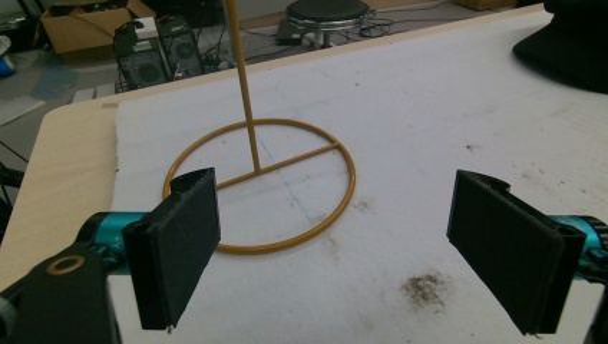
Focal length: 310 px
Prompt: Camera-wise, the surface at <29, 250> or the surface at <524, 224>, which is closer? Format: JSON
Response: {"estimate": "surface at <524, 224>"}

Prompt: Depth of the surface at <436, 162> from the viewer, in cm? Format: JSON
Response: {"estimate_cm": 27.5}

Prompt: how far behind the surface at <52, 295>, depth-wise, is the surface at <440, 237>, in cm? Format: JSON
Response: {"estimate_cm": 16.4}

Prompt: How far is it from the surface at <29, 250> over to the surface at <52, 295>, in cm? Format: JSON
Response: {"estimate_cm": 25.7}

